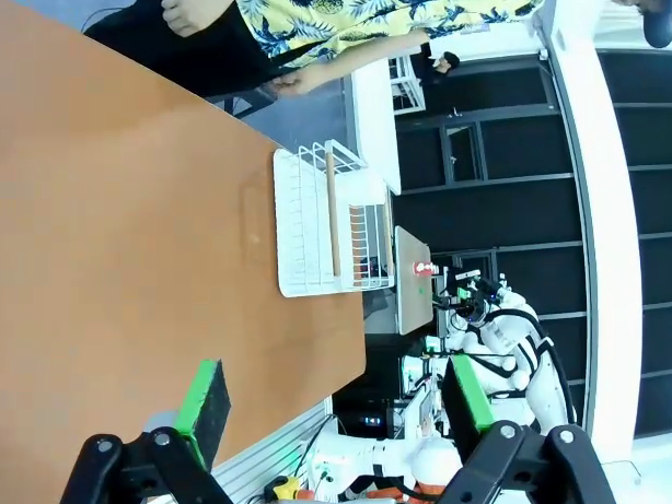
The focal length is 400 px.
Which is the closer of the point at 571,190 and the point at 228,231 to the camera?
the point at 228,231

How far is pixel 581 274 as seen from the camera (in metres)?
4.40

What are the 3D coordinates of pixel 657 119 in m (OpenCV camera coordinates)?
(4.171, -1.732, 3.722)

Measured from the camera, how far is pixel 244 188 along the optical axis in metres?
0.70

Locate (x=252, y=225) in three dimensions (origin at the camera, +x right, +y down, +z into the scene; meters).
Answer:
(-0.154, -0.048, 0.718)

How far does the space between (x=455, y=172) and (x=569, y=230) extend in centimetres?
170.1

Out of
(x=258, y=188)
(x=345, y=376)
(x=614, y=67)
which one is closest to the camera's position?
(x=258, y=188)

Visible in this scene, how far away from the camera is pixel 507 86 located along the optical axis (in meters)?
4.87

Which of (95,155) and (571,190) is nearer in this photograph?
(95,155)

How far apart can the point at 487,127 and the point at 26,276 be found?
5.47 metres

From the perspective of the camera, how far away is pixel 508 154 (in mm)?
4818

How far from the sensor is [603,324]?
3.96 m

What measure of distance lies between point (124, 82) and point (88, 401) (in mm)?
399

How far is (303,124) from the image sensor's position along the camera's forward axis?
3.01 meters

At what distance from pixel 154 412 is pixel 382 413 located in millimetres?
2558

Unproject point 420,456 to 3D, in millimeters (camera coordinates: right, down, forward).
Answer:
(221, 529, 919)

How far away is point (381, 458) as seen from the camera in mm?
979

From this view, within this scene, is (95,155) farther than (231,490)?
No

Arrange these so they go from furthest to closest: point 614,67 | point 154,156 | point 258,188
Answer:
point 614,67
point 258,188
point 154,156

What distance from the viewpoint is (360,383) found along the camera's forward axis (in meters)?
2.16

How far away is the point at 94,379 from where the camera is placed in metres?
0.37

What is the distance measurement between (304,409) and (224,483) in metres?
0.25

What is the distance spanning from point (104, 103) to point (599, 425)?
17.520 feet
